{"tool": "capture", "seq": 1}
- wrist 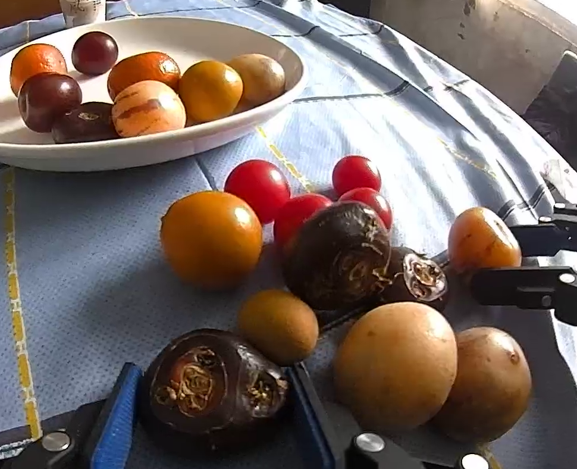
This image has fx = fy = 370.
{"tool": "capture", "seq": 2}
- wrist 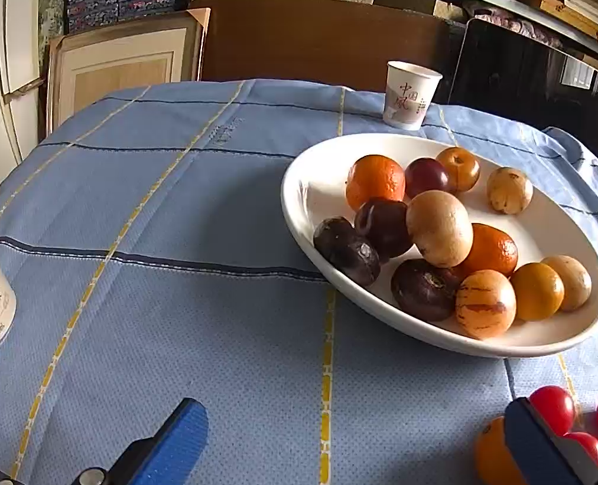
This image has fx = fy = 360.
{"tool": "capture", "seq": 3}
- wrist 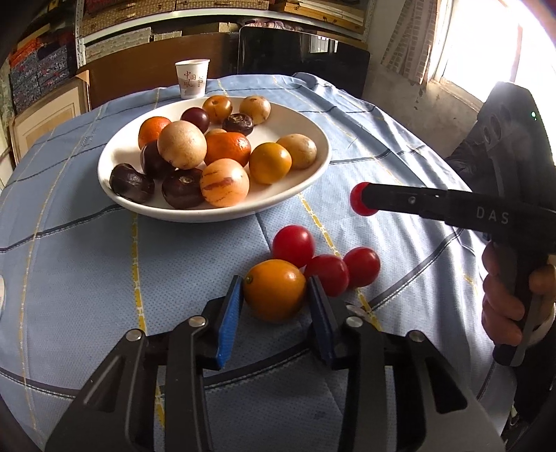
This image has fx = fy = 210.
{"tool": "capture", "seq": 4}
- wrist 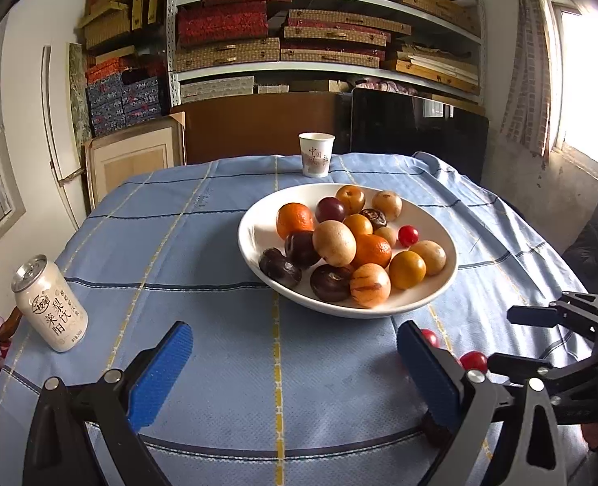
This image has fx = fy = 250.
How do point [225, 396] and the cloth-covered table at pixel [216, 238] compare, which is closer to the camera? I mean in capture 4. Point [225, 396].
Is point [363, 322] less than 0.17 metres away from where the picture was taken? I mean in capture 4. No.
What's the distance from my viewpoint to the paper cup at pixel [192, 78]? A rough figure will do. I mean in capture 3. ~0.32 metres.
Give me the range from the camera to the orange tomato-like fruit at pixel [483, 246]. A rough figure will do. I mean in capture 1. ~0.16 metres.
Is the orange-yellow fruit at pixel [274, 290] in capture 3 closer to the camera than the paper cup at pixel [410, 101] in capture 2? Yes.
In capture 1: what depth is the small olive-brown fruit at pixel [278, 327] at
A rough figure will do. ~0.12 metres.
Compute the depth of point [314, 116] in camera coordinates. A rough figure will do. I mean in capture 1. ~0.26 metres.
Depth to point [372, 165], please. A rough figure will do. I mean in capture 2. ~0.24 metres.
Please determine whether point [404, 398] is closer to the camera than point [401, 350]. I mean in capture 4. No.
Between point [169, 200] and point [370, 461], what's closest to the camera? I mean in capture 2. Point [370, 461].
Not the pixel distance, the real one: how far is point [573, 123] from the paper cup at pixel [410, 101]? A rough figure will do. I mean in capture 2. ~1.13 metres.
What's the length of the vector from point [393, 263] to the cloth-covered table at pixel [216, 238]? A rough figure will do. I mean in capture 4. ~0.22 metres.
